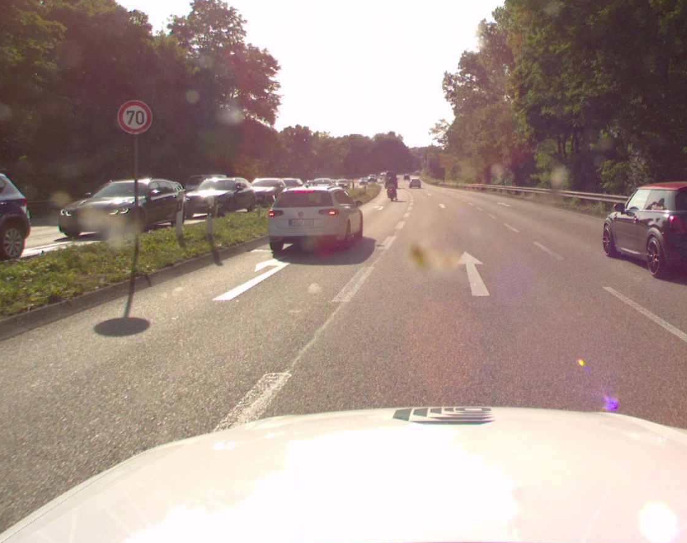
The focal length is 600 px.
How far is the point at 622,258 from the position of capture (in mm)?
10109

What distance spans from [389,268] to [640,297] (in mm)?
4519

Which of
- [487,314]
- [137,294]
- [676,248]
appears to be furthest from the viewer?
[137,294]

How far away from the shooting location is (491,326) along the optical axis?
625cm

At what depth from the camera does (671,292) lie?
745cm

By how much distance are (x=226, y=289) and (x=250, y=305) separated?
4.78 ft

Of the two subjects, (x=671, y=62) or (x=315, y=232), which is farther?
(x=671, y=62)

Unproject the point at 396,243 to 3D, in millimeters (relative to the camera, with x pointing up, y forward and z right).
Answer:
(672, 14661, 1367)

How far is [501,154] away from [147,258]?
190 feet

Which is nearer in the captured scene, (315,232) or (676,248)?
(676,248)

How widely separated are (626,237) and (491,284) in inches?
128

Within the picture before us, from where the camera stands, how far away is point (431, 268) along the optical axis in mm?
10423

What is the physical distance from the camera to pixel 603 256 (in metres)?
11.1

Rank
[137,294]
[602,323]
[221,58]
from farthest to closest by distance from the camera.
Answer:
[221,58] > [137,294] > [602,323]

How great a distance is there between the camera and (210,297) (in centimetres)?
877

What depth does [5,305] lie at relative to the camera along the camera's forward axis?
761 centimetres

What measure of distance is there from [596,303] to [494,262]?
3790mm

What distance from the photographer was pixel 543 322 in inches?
246

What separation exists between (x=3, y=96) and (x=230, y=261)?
2497 cm

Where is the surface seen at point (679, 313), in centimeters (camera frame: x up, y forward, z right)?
(-48, 633, 376)

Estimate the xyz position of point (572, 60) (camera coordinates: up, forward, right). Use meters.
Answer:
(9.86, 26.42, 11.02)

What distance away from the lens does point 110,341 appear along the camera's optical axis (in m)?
6.50

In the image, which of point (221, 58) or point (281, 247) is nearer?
point (281, 247)
